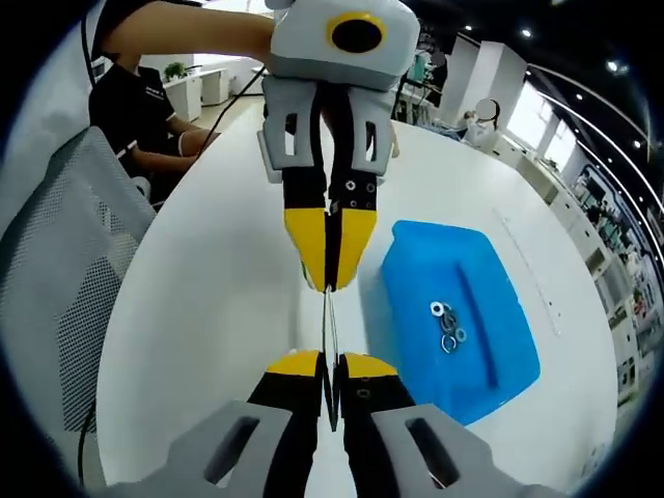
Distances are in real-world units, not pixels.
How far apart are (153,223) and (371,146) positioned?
253 mm

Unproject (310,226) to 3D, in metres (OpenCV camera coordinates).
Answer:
(-0.012, -0.014, 0.110)

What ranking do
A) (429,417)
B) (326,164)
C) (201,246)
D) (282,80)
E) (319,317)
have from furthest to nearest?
(326,164), (201,246), (319,317), (282,80), (429,417)

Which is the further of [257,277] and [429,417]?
[257,277]

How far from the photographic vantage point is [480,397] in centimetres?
13.2

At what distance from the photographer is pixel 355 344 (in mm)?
160

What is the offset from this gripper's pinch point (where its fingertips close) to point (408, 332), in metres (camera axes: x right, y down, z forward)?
(0.053, -0.002, 0.027)

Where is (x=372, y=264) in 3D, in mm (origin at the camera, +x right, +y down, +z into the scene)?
(39, 10, 215)

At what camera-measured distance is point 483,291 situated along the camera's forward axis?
19.2cm

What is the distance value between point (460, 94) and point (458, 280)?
4726mm

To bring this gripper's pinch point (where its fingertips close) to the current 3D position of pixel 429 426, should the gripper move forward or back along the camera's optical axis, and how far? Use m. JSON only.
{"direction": "back", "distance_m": 0.080}

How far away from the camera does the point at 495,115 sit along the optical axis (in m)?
1.290

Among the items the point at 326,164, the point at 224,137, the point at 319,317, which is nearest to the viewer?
the point at 319,317

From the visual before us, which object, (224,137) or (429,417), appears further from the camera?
(224,137)

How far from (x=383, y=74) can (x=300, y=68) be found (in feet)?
0.152

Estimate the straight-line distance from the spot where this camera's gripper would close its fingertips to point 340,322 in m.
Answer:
0.047

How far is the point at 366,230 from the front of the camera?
0.389 ft

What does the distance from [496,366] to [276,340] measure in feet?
0.690

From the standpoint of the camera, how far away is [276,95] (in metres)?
0.097

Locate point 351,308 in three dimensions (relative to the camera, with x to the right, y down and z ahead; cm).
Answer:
(1.5, 4.6, 18.1)

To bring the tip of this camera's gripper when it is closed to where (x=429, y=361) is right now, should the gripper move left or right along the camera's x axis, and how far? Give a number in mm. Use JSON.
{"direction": "right", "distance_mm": 58}

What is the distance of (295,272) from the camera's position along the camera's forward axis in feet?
0.636

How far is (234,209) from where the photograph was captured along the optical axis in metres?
0.232

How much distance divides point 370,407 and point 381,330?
11.6cm

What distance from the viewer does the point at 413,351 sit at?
0.142 meters

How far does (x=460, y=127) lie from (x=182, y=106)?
352.3cm

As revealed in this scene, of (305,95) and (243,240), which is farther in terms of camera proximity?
(243,240)
